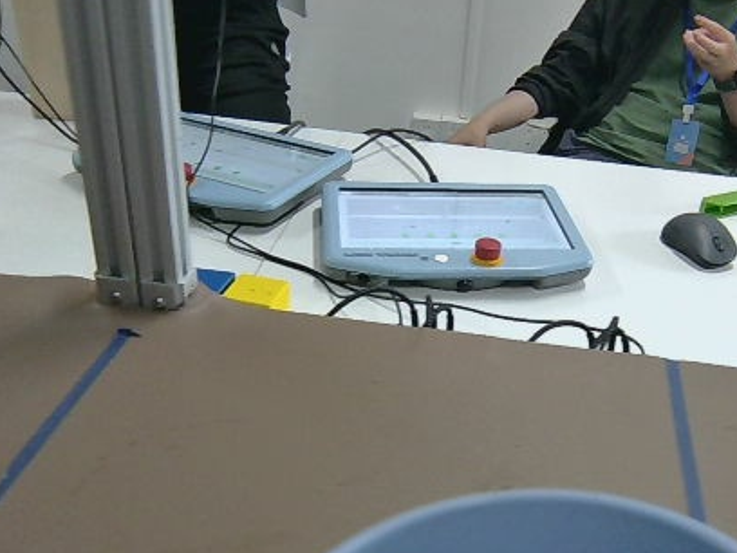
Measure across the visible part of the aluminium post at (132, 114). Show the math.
Physical size ≈ 6.5 cm
Edges: (76, 119), (179, 110)
Size in pixels = √((179 - 76)² + (119 - 110)²) = 103 px
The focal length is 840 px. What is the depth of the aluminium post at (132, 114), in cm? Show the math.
Distance from the camera = focal length × physical size / size in pixels = 840 × 6.5 / 103 = 53.0 cm
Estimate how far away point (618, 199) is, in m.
1.14
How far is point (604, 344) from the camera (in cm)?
71.1
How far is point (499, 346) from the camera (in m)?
0.63
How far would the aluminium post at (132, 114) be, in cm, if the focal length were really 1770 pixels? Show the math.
Distance from the camera = focal length × physical size / size in pixels = 1770 × 6.5 / 103 = 111.7 cm
